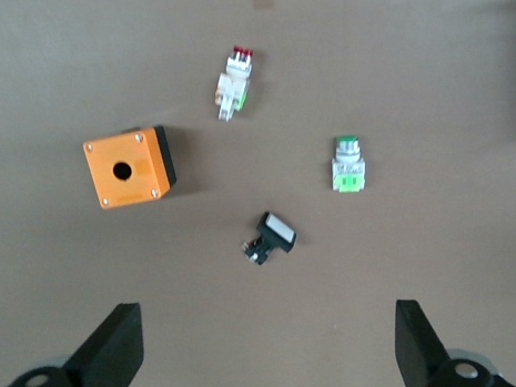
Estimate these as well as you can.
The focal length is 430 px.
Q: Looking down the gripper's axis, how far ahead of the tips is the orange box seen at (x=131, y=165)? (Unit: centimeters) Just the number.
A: 31.0
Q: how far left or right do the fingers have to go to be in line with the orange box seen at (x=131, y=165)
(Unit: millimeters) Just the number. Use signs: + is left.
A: +174
